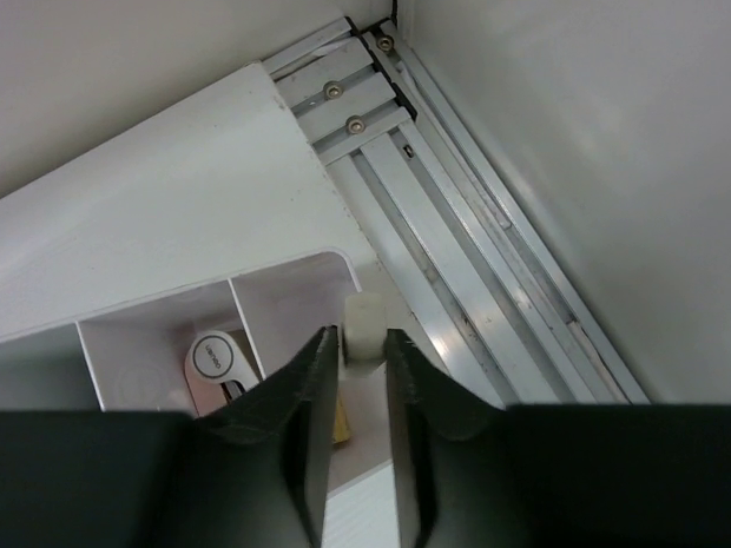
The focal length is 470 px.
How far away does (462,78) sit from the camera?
30.6cm

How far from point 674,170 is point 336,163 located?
186 millimetres

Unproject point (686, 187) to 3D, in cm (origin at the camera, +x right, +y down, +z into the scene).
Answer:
(13.5, -3.6, 19.4)

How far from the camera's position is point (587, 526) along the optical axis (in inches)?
1.18

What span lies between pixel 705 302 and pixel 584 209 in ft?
0.254

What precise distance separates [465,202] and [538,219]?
0.053 metres

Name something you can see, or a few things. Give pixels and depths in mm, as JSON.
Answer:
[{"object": "tiny white eraser", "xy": [364, 314], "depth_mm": 138}, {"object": "white plastic desk organiser", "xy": [283, 274], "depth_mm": 209}]

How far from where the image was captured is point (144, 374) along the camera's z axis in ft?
0.609

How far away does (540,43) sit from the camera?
22.5 centimetres

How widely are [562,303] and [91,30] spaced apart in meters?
0.308

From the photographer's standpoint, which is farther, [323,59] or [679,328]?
[323,59]

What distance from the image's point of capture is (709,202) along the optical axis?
0.188 m

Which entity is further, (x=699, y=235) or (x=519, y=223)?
(x=519, y=223)

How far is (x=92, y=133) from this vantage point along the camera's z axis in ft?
0.924

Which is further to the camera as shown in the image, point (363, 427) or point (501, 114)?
point (501, 114)

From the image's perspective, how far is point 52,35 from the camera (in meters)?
0.212

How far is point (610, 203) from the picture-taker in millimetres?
244

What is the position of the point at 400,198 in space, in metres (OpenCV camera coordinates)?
(0.022, -0.048, 0.300)
